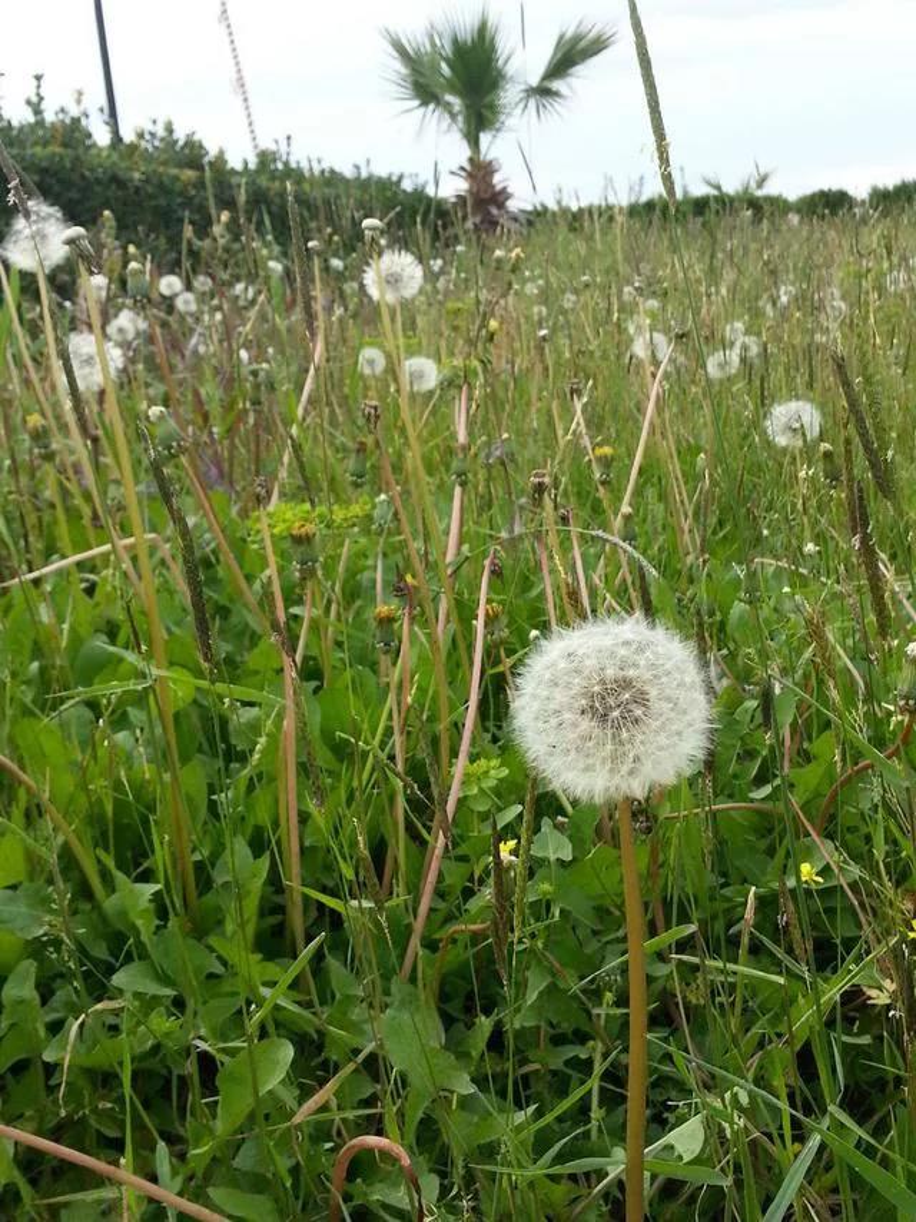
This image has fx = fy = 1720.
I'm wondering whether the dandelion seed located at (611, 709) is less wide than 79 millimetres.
yep
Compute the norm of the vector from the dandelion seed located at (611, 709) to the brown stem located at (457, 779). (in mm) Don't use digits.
one hundred thirty-four millimetres
